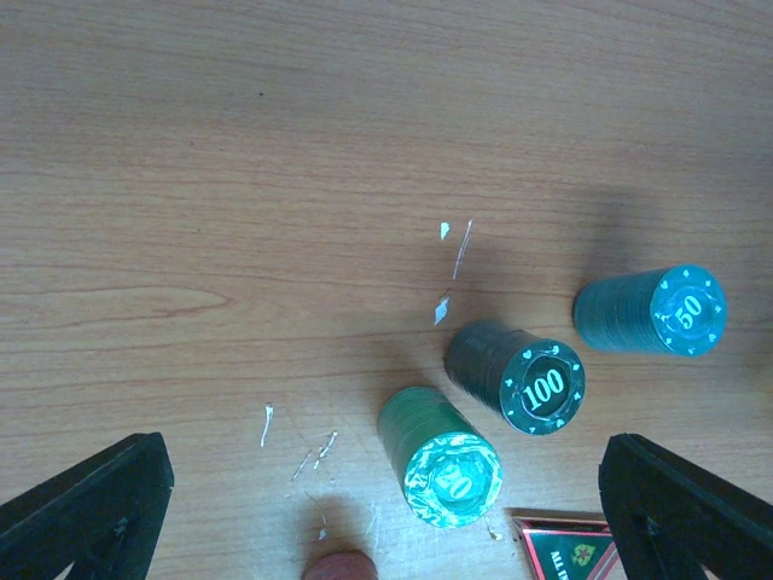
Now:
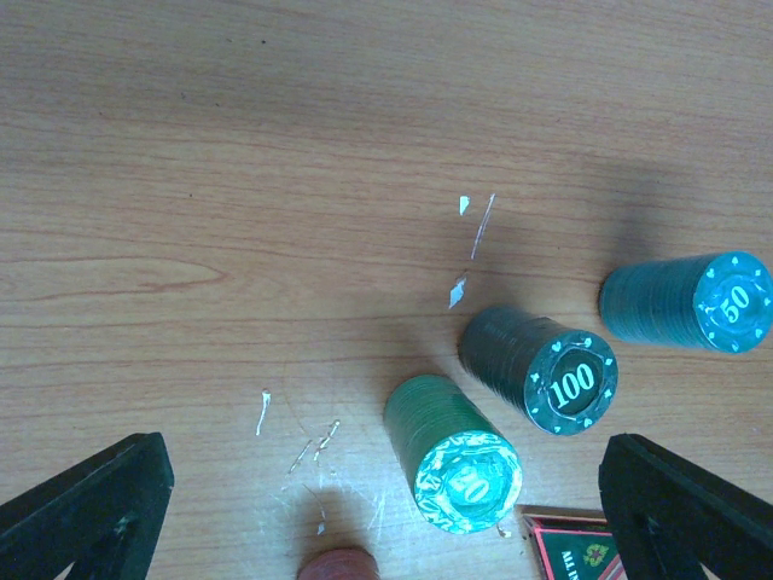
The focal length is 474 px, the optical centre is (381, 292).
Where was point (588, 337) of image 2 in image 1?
[556, 345]
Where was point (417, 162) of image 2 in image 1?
[400, 194]
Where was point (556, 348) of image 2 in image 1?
[526, 356]
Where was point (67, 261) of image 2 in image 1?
[89, 291]
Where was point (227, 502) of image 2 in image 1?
[235, 509]
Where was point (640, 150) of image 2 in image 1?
[604, 176]
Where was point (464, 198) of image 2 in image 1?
[444, 225]
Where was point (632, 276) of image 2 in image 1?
[600, 290]
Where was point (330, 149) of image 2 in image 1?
[322, 185]
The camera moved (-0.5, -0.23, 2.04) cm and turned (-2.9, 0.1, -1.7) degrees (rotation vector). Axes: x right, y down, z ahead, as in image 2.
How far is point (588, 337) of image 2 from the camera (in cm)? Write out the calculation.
Same point in image 1: (556, 345)
Lens distortion: small
With the camera's turn undone = (556, 345) rotated by (2.9, -0.1, 1.7) degrees = (553, 326)
Parallax in x = 553 - 588 = -35 px
Pixels from centre = 553 - 381 = 172 px
Depth = (focal length * move right - pixels from centre * move ahead) / parallax = (474 * (-0.5) - 172 * 2.04) / (-35) = (-237 - 350.88) / (-35) = -587.88 / (-35) = 16.8 cm
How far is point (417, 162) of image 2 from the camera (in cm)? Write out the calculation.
Same point in image 1: (400, 194)
Lens distortion: small
With the camera's turn undone = (400, 194) rotated by (2.9, -0.1, 1.7) degrees = (403, 169)
Parallax in x = 403 - 417 = -14 px
Pixels from centre = 403 - 381 = 22 px
Depth = (focal length * move right - pixels from centre * move ahead) / parallax = (474 * (-0.5) - 22 * 2.04) / (-14) = (-237 - 44.88) / (-14) = -281.88 / (-14) = 20.1 cm
